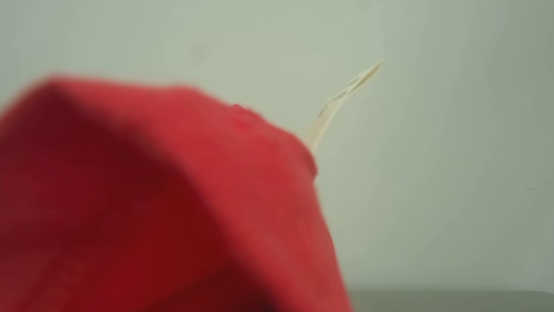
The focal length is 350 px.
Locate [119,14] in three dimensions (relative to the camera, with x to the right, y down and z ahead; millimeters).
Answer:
(-183, -165, 411)

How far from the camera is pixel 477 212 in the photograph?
65.3 cm

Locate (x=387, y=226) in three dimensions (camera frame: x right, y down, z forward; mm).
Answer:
(200, 126, 610)

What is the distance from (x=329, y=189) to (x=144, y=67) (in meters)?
0.323

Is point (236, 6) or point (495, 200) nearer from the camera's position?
point (236, 6)

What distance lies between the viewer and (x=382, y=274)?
64.2 cm

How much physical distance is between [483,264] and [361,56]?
20.95 inches

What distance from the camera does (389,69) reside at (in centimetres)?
51.5

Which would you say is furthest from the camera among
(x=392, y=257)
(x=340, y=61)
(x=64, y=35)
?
(x=392, y=257)

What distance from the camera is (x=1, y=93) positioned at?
40.3 centimetres

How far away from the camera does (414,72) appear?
1.723ft

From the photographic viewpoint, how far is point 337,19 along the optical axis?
475 mm

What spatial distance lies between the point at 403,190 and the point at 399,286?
0.701 feet

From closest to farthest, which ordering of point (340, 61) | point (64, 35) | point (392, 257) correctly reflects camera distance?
point (64, 35), point (340, 61), point (392, 257)

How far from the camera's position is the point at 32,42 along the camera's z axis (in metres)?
0.396

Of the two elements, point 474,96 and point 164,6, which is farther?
point 474,96

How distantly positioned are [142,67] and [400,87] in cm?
36.5

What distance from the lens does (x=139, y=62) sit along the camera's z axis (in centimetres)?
43.2

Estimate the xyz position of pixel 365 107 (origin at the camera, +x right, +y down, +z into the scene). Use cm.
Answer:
(13.4, -7.3, 52.5)

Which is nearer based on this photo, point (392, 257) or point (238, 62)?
point (238, 62)

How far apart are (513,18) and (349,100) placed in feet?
0.944

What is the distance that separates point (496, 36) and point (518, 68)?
77 millimetres

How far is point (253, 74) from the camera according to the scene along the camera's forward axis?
18.57 inches
